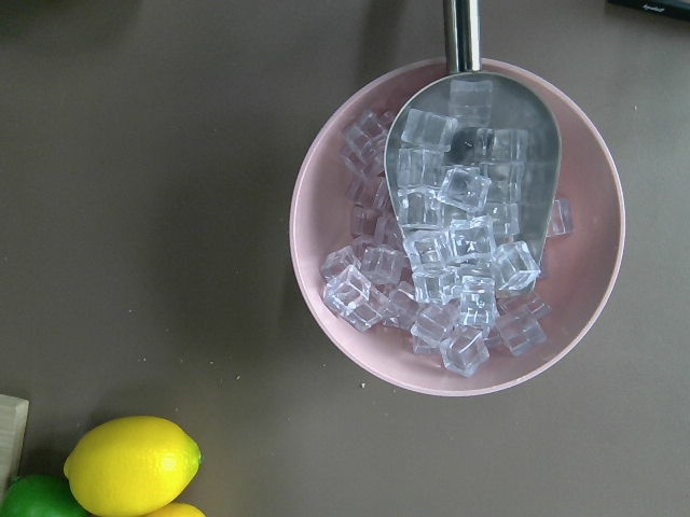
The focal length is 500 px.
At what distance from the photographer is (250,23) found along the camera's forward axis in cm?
37.3

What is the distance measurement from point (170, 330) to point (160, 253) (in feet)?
0.196

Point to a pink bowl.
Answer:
(305, 283)

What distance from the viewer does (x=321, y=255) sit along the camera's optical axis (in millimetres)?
341

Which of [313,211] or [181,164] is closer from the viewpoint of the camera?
[313,211]

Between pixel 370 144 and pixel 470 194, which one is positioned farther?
pixel 370 144

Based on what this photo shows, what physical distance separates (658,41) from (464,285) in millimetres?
264

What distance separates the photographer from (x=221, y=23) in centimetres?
37.2

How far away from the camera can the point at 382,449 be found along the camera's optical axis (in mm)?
400

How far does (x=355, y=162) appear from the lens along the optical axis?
0.336 meters

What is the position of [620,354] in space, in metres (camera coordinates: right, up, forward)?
(0.222, -0.079, 0.403)

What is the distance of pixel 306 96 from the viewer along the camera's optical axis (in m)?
0.378

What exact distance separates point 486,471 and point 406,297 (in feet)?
0.591

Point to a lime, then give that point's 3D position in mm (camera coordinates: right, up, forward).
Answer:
(38, 498), at (-218, -171, 351)

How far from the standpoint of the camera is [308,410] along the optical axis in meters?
0.395

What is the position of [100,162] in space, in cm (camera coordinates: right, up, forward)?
(-18.5, 7.2, 37.6)

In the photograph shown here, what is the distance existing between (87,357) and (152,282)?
7.7 cm

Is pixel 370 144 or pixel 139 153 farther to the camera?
pixel 139 153

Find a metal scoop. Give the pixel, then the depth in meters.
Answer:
(473, 141), 0.298 meters

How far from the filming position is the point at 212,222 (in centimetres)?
38.2
